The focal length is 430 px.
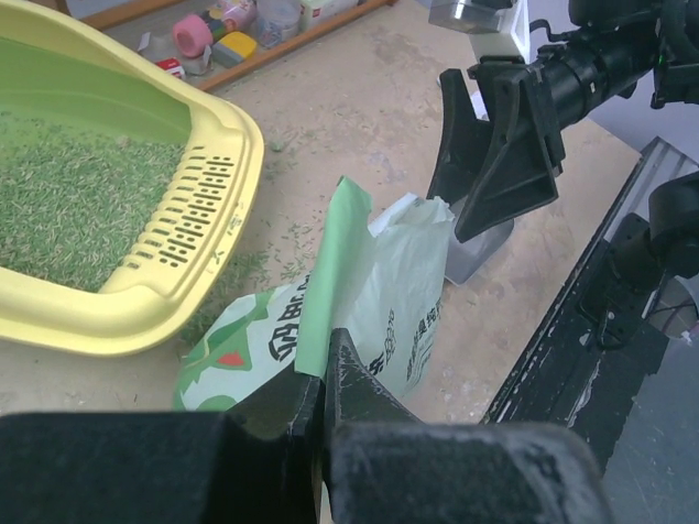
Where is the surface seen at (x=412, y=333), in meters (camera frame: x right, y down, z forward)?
(0.029, 0.033, 0.200)

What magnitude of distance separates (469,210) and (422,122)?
331 mm

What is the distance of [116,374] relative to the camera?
37.9 cm

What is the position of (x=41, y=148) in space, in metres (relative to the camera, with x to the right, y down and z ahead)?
(-0.334, -0.123, 0.463)

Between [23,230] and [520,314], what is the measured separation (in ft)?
1.722

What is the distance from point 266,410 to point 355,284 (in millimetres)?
83

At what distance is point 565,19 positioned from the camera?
65.6 centimetres

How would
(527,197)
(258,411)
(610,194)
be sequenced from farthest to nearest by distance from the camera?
(610,194) → (527,197) → (258,411)

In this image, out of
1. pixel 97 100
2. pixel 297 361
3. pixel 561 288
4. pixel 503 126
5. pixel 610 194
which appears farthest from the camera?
pixel 610 194

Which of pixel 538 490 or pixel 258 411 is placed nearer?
pixel 538 490

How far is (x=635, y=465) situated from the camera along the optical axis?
0.422 m

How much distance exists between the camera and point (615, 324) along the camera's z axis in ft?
1.619

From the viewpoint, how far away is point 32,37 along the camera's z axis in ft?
1.351

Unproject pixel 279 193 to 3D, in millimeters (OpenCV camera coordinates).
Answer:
(-82, -81, 505)

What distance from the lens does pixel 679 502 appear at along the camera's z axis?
41.3 centimetres

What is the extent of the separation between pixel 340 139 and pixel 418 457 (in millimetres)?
560

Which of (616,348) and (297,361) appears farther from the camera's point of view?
(616,348)

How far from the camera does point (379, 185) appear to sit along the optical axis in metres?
0.539

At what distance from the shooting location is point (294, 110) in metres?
0.571

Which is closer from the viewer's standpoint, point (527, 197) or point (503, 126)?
point (503, 126)

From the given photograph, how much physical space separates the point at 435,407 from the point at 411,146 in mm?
340

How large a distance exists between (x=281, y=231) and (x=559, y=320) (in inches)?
13.29

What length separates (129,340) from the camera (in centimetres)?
31.3
